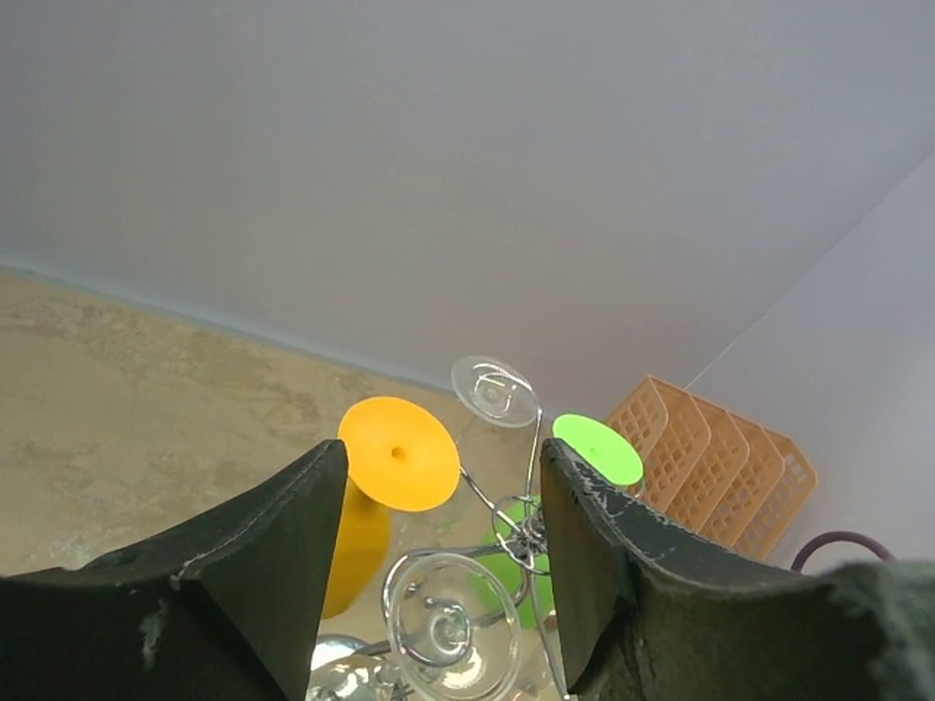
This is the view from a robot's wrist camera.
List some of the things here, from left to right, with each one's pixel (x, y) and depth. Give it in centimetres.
- clear wine glass: [453, 631]; 26.1 cm
- clear wine glass: [495, 392]; 40.9 cm

